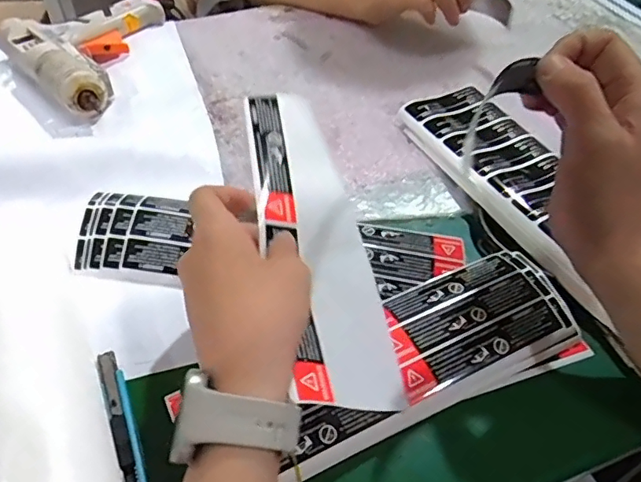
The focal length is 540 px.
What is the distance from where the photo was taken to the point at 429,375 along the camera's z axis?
317 mm

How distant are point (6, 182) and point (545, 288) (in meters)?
0.406

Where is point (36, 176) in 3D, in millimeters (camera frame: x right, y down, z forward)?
(-223, -51, 425)

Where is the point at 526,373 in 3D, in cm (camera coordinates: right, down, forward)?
(13.0, 8.4, 33.6)

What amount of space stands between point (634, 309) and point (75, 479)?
0.309 metres

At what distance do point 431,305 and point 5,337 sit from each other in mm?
265

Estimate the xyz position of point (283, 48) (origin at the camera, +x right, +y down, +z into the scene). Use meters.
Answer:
(-0.040, -0.209, 0.592)

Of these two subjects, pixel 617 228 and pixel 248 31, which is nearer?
pixel 617 228

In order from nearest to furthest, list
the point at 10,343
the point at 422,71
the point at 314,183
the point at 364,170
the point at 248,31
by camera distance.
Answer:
the point at 10,343 → the point at 314,183 → the point at 364,170 → the point at 422,71 → the point at 248,31

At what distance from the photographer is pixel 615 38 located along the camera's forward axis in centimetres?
27.8

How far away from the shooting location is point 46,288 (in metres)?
0.362

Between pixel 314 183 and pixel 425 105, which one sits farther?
pixel 425 105

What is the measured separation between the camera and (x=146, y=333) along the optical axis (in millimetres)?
353

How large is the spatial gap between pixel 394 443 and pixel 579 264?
143mm

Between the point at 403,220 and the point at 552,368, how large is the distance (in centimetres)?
15.6

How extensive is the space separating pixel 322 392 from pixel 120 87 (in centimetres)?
39.7

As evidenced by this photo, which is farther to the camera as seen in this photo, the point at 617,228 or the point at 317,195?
the point at 317,195

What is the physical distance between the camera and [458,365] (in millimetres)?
323

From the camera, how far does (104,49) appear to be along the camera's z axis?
556mm

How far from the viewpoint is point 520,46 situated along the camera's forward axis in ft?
2.057

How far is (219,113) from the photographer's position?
0.499m

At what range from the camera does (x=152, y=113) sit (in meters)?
0.503

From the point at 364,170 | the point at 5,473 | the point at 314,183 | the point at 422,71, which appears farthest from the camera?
the point at 422,71
